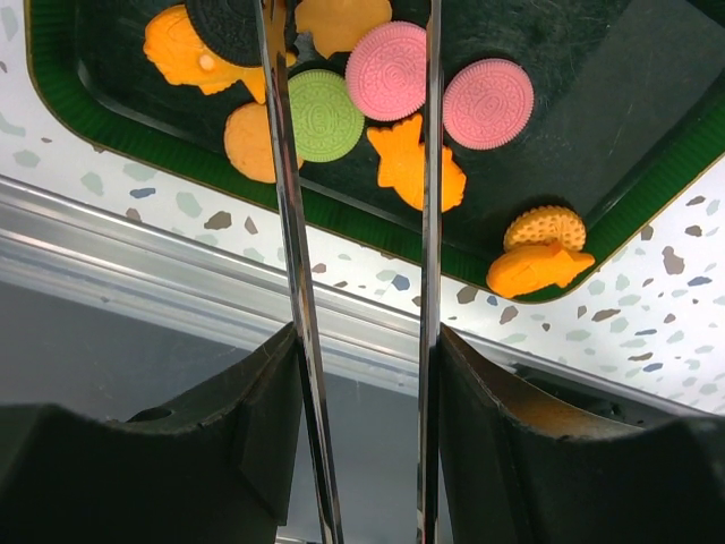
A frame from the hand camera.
Operator: If this photo were printed on thin paper and viewed through the back against a light, would the orange fish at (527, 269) appear to the left or right of the green round?
A) right
B) left
Robot: B) left
Operator: To grab the pink cookie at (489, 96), should the operator jog the gripper to the right or left, as seen in the camera image?
A) right
B) left
Robot: A) right
Operator: To stack the orange fish on top of the green round, which way across the picture must the orange fish be moved, right or left?
A) left
B) right
Robot: A) left
Operator: Which side of the frame, left or right, is free of the pink cookie?
A) left
B) right
Robot: A) left
Operator: If the photo is cropped starting at the lower edge, would the orange fish be removed before the green round?
A) no
B) yes
Robot: B) yes
